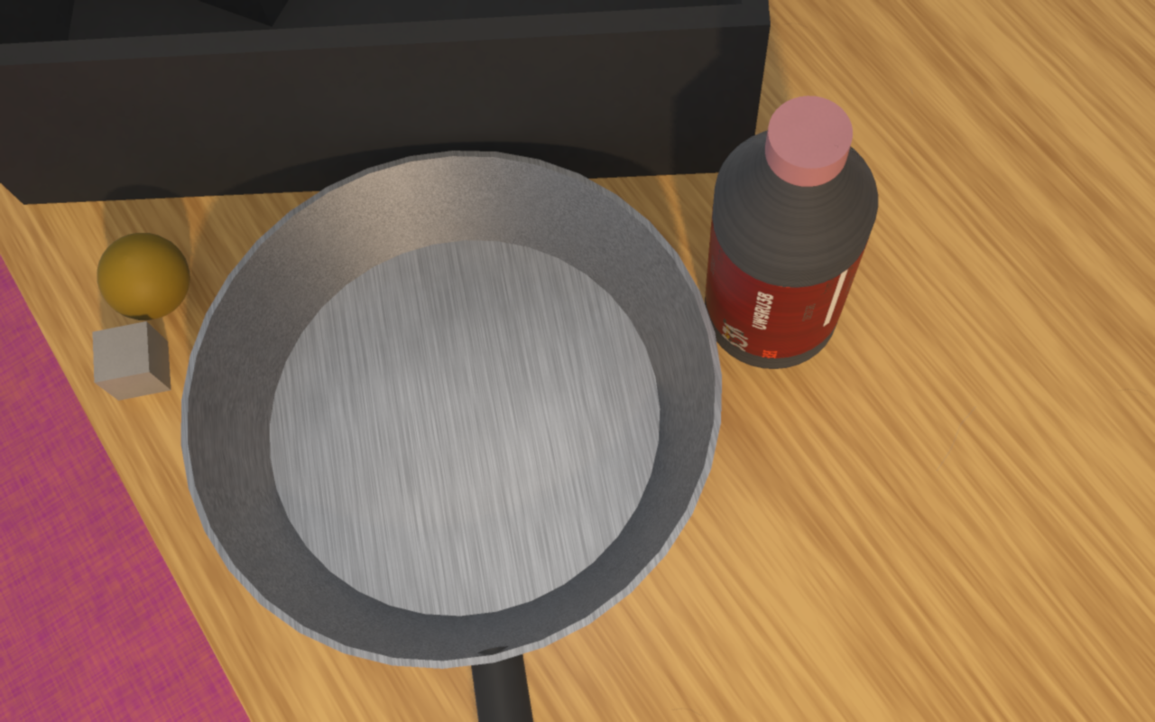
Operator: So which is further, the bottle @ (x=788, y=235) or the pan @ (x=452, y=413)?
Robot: pan
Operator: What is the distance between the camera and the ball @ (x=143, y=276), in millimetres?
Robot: 550
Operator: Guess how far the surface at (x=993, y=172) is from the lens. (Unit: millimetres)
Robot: 583
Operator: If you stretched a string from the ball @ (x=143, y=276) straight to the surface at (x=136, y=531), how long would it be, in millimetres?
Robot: 916
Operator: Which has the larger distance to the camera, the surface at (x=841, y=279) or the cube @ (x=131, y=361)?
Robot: cube @ (x=131, y=361)
